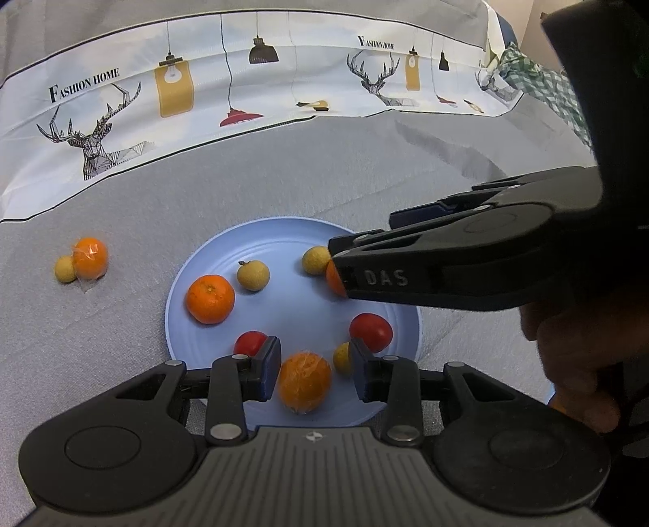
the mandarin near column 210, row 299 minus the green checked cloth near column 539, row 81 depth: -525 millimeters
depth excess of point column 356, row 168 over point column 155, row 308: 169 millimeters
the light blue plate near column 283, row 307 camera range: 248 millimeters
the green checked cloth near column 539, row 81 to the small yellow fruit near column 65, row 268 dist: 1403 millimeters
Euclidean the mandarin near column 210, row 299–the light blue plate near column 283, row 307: 62 millimeters
